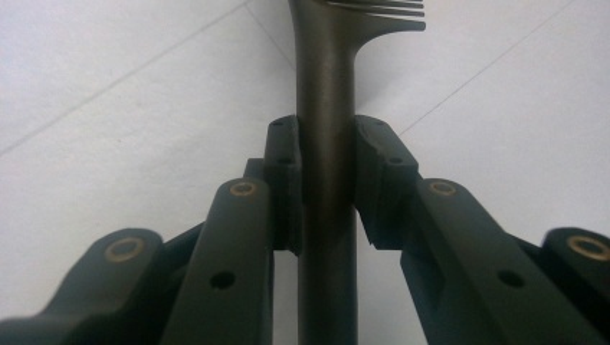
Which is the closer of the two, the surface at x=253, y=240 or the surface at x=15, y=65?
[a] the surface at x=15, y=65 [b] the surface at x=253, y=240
b
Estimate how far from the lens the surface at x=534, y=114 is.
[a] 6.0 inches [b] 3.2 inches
a
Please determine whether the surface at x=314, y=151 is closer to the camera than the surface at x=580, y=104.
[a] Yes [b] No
a
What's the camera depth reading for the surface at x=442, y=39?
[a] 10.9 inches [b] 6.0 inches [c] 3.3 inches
b
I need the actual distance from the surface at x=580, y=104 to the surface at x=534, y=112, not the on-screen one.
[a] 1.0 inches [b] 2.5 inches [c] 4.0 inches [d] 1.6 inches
a
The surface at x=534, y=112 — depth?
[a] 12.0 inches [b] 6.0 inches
b
